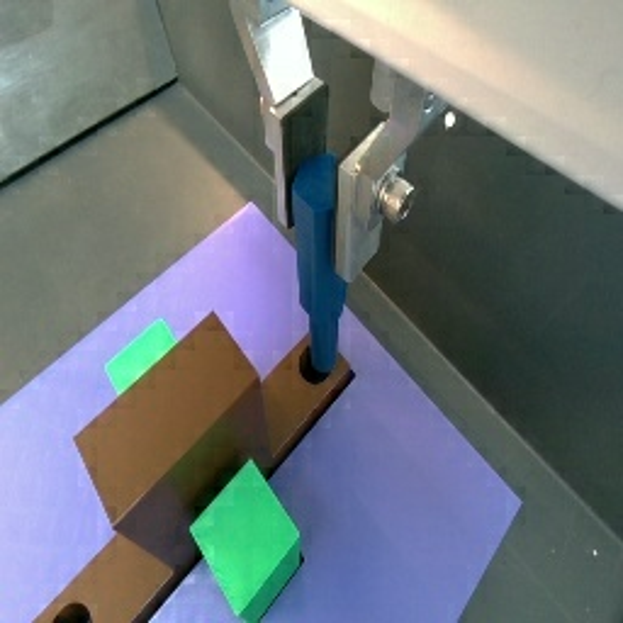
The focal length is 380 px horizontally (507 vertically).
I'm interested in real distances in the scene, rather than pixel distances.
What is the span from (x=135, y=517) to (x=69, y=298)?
0.248m

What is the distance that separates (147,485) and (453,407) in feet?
0.734

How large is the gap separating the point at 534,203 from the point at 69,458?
286 millimetres

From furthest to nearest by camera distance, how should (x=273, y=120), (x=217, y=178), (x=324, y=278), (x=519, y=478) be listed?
(x=217, y=178), (x=519, y=478), (x=324, y=278), (x=273, y=120)

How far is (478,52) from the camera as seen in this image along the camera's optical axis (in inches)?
2.50

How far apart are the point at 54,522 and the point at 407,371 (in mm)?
233

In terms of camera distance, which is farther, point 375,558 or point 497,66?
point 375,558

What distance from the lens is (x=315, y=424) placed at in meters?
0.216

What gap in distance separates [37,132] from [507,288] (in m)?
0.446

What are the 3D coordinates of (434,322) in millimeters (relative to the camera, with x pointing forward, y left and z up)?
(293, -100, -7)

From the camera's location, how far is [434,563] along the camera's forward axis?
18.5 cm

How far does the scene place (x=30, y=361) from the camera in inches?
11.48

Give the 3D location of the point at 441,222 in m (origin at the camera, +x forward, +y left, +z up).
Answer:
(0.266, -0.096, 0.047)

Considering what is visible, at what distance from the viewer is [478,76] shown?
6.5cm

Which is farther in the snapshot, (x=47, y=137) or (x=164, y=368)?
(x=47, y=137)

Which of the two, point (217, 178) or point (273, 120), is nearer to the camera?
point (273, 120)

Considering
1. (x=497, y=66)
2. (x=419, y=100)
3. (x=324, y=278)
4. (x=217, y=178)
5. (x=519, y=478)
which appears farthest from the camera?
(x=217, y=178)

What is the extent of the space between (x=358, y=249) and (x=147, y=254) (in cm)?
25.7

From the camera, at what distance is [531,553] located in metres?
0.237

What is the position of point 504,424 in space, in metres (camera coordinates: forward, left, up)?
(0.272, -0.145, -0.061)

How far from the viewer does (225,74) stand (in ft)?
1.245

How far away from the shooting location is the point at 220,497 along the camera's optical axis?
0.146 meters

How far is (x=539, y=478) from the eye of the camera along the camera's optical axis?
25.6cm
